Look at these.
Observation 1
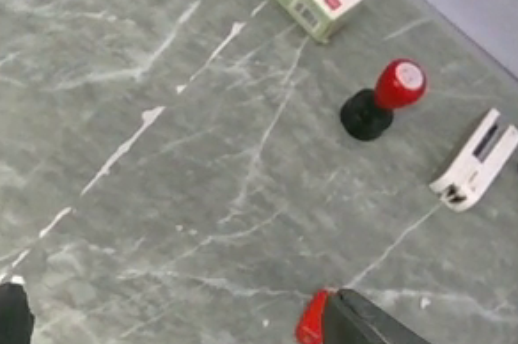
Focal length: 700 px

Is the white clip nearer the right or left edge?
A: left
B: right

B

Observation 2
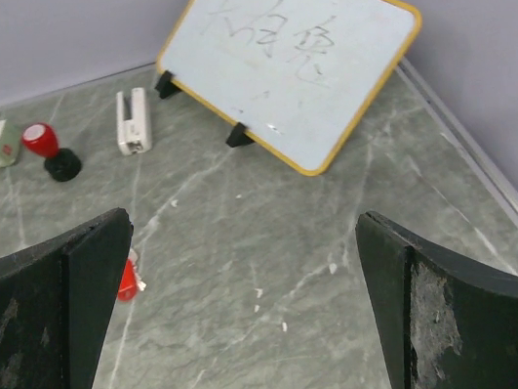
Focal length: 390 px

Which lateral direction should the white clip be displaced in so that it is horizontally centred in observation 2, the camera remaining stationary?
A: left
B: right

B

